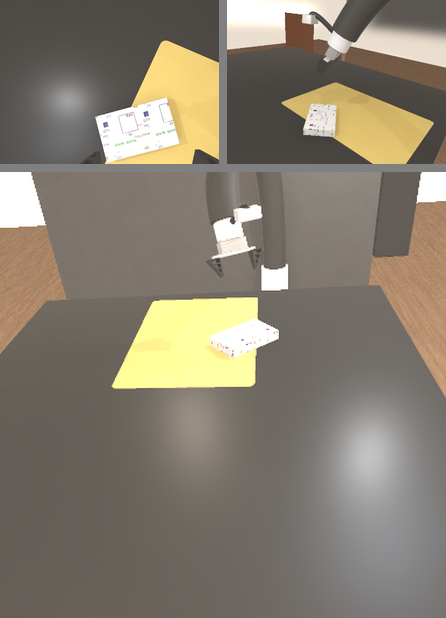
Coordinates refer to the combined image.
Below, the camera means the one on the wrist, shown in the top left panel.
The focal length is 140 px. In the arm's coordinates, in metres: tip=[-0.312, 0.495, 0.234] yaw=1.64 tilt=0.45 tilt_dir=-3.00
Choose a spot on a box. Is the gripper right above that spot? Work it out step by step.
Box: at (137, 129)
Spot straight below the gripper: (139, 129)
Error right in the picture ~ -0.005 m
Error up in the picture ~ 0.000 m
Picture right, in the arm's axes = (cos(yaw), sin(yaw)) = (cos(1.64), sin(1.64)) = (-0.069, 0.998)
Picture up, in the arm's axes = (-sin(yaw), cos(yaw)) = (-0.998, -0.069)
Move = error right * picture right + error up * picture up = -0.005 * (-0.069, 0.998) + 0.000 * (-0.998, -0.069) = (0.000, -0.005) m
Target = tip + move = (-0.312, 0.495) + (0.000, -0.005) = (-0.312, 0.490) m
Length of the move = sqrt(0.000**2 + (-0.005)**2) = 0.005 m
Lined up (within 0.02 m)? 0.005 < 0.02, so yes
